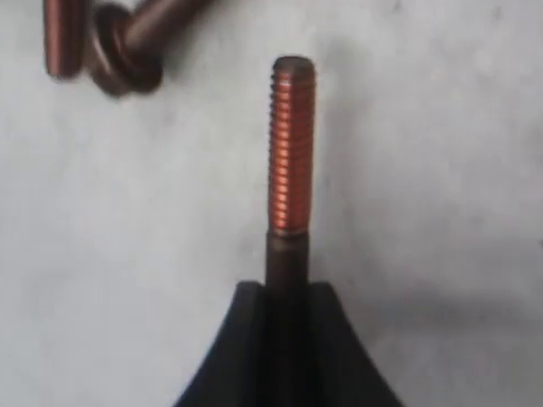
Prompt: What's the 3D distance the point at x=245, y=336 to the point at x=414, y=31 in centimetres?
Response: ~6.5 cm

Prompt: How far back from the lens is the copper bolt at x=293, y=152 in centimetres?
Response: ~10.1 cm

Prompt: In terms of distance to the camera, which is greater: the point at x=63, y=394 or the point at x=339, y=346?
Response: The point at x=63, y=394

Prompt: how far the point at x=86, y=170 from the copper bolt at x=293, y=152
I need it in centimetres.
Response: ~6.9 cm

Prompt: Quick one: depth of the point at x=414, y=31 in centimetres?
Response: ~10.3 cm

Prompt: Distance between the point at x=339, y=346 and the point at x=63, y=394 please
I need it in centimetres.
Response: ~12.5 cm

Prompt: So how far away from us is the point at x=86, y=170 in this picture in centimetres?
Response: ~14.6 cm

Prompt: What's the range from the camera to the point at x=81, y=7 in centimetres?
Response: ~13.2 cm

